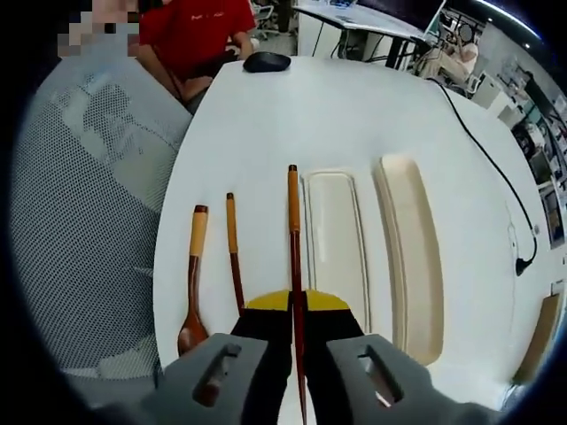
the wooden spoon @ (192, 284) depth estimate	152 mm
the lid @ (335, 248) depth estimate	173 mm
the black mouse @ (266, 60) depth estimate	284 mm
